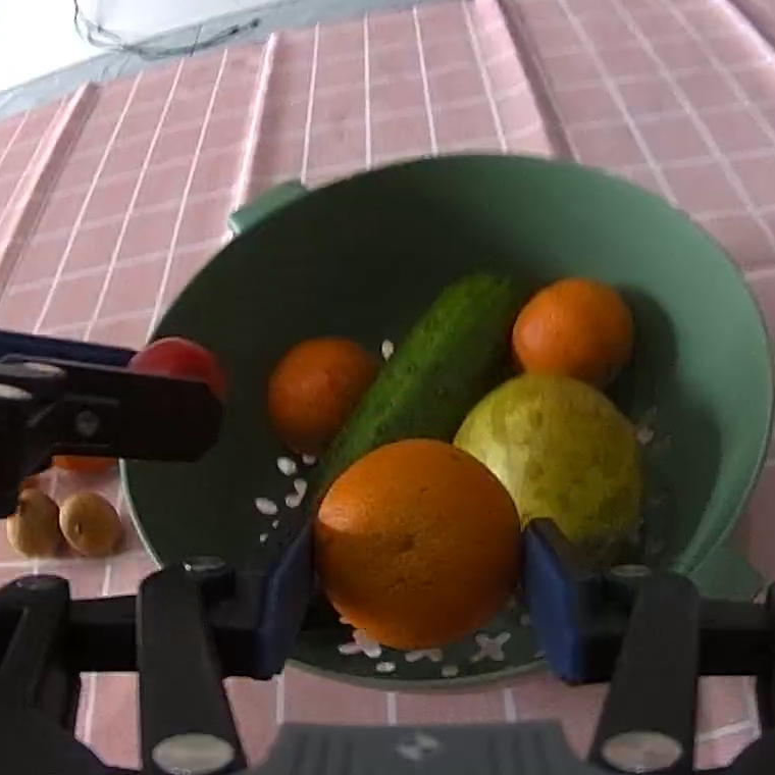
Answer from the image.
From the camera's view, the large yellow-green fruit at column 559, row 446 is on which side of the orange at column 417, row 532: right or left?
Right
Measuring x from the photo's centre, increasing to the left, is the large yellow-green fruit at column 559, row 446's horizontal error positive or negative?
Negative
